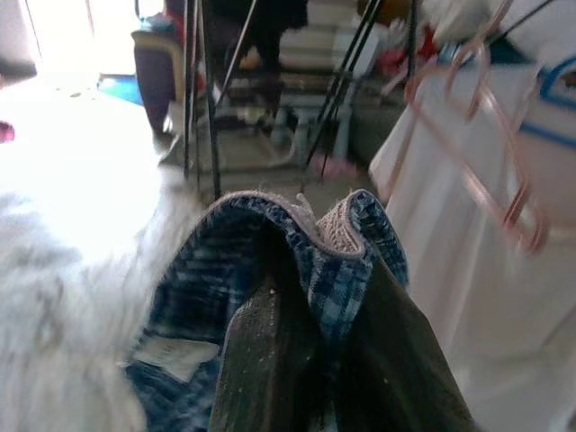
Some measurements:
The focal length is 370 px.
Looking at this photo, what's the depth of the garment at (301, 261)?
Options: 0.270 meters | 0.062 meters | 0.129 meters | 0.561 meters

0.062 meters

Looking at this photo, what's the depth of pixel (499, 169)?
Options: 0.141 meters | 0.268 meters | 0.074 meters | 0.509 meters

0.509 meters

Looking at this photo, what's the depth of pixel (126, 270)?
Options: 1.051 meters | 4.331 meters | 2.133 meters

1.051 meters

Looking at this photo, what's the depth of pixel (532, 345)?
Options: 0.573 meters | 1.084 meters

0.573 meters

